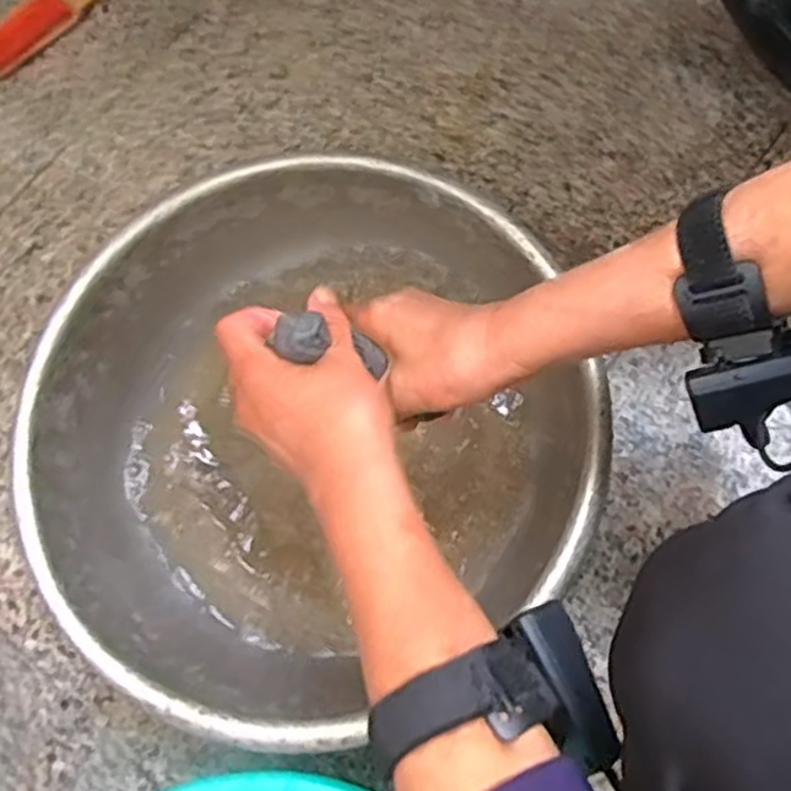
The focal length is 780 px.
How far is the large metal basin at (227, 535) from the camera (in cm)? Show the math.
Edge pixels: (313, 153), (309, 755)
Physical span ≈ 42.5 cm
Span in the image = √((313 - 309)² + (755 - 153)²) = 602 px
Distance from the camera = focal length · physical span / span in the image = 780 · 42.5 / 602 = 55.1 cm
